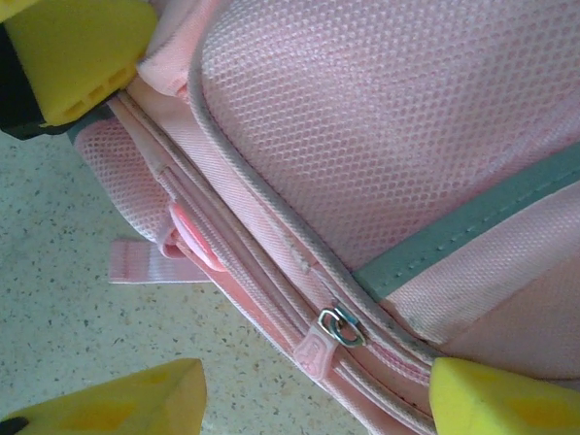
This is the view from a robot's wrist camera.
Question: Suppose a sheet of paper hides the photo's left half. Would most of the pink strap at pixel (137, 261) be hidden?
Answer: yes

Question: If an object at the centre and the pink strap at pixel (137, 261) were listed from left to right, would the pink strap at pixel (137, 261) be listed after or before the centre object?
Answer: before

